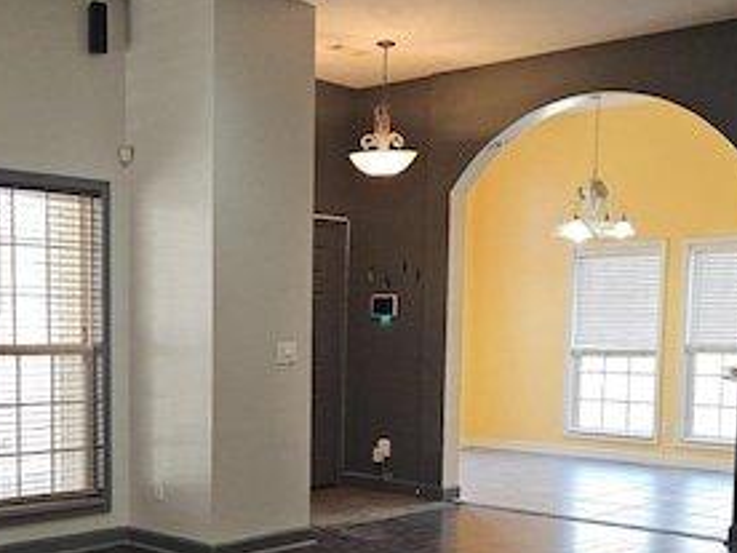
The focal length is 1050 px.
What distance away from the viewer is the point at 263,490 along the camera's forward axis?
6.06 meters

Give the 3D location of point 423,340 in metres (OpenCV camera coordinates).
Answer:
(0.41, 0.51, 8.22)

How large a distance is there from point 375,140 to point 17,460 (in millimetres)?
3164

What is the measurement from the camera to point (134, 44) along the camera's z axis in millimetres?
6191

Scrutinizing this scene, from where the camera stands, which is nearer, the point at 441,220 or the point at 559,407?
the point at 441,220

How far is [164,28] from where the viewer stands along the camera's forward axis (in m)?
6.06

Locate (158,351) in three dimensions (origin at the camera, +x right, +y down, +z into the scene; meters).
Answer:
(-1.22, 0.44, 6.02)

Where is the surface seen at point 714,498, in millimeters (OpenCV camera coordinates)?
(2725, 1775, 8472)

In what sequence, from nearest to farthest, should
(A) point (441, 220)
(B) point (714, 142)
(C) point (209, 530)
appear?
(C) point (209, 530) → (A) point (441, 220) → (B) point (714, 142)

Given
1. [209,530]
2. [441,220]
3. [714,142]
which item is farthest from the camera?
[714,142]

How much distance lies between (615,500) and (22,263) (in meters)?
4.94

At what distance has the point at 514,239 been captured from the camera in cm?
1153

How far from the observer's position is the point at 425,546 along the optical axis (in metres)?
6.35

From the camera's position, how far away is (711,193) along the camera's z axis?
33.7 feet

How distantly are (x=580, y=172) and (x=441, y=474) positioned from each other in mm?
4211

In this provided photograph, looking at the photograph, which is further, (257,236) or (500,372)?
(500,372)

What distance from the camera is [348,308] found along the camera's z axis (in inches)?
341

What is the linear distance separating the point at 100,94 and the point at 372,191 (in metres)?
3.02

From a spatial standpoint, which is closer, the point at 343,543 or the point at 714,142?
the point at 343,543

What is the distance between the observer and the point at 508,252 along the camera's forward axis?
11.6 meters

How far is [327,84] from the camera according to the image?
856 cm

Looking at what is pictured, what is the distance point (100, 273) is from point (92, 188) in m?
0.49

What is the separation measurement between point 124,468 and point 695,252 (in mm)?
6366
